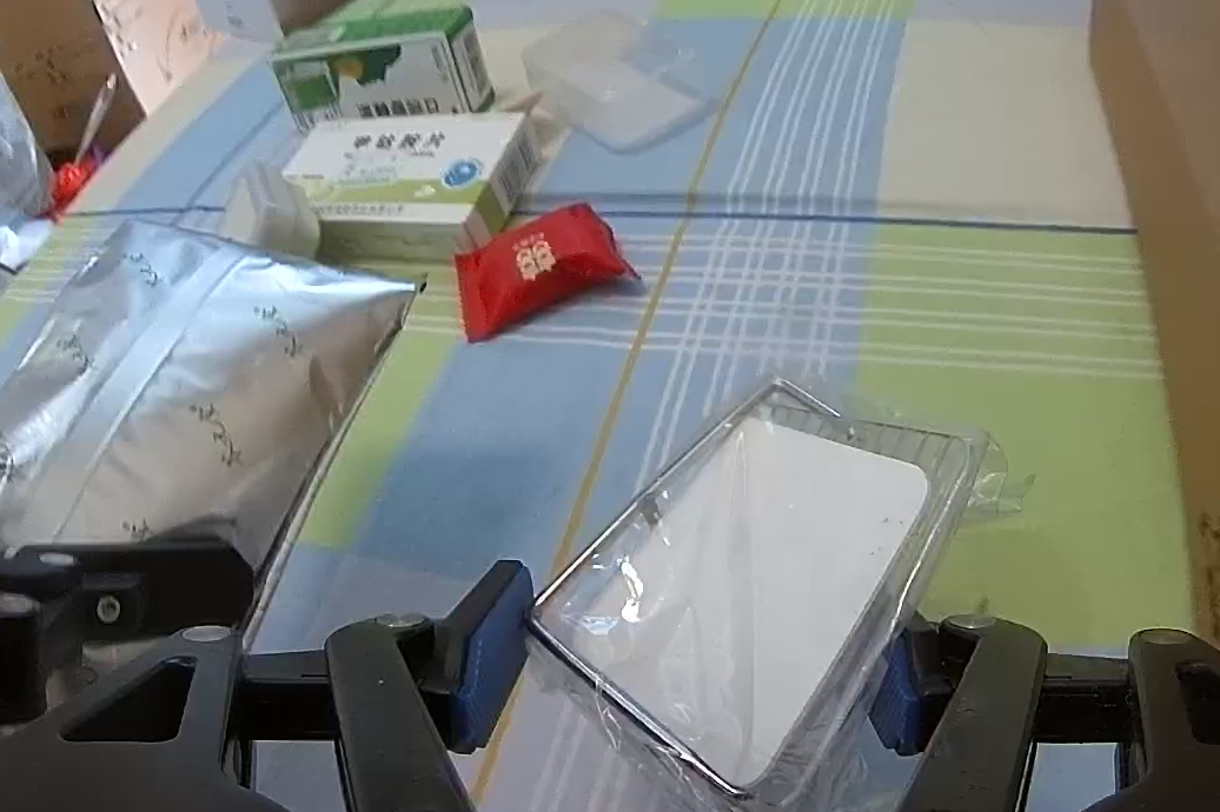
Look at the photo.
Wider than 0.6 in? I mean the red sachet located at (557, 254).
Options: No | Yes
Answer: Yes
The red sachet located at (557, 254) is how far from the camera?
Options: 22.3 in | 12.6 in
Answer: 12.6 in
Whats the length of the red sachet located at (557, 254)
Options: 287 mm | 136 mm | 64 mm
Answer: 64 mm
